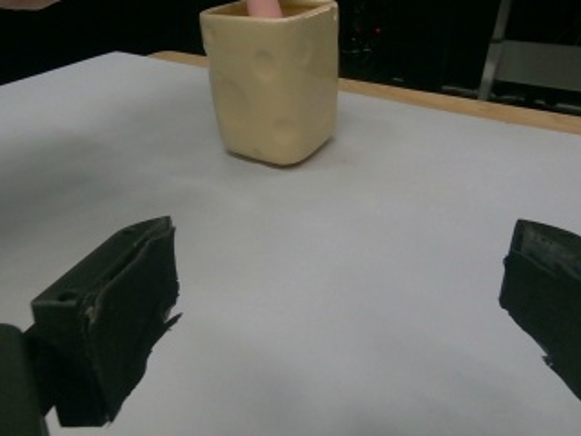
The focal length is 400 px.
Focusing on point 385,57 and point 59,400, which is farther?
point 385,57

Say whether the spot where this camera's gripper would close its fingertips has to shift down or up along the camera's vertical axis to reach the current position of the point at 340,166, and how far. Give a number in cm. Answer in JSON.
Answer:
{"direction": "up", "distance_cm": 4.8}

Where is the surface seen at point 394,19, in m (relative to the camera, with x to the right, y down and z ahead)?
(0.462, -0.879, 1.727)

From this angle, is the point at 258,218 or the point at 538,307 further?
the point at 258,218

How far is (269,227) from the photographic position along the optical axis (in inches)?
10.15

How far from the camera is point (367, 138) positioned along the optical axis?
0.35m

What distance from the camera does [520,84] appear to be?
1.53 m

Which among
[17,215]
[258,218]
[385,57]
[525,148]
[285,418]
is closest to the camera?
[285,418]

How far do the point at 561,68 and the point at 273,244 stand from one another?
1617mm

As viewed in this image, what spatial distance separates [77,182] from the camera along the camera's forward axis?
31.9cm

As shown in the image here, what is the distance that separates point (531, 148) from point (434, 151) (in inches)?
3.18

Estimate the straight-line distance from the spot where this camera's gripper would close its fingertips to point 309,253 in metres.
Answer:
0.12

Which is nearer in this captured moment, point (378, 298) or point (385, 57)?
point (378, 298)

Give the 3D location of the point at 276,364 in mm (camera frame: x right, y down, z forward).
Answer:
(-6, 66, 179)

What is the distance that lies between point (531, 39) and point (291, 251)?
5.665 feet

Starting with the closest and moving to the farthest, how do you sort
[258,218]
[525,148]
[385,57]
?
1. [258,218]
2. [525,148]
3. [385,57]

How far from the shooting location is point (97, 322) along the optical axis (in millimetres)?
64

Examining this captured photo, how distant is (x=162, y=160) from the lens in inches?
13.42

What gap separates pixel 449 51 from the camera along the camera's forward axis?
5.234 ft

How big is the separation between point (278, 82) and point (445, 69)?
161.1cm

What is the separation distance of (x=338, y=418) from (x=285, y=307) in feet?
0.20

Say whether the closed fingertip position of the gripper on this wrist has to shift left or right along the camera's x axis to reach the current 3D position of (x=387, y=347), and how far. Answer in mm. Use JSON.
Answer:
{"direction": "right", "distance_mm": 34}

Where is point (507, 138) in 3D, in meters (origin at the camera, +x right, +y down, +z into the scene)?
(0.190, -0.069, 0.340)

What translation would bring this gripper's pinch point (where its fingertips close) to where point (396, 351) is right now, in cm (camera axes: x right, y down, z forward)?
(3.7, 5.5, 6.8)

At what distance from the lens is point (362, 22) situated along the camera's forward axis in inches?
68.27

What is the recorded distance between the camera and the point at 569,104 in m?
1.59

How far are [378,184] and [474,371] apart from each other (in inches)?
6.03
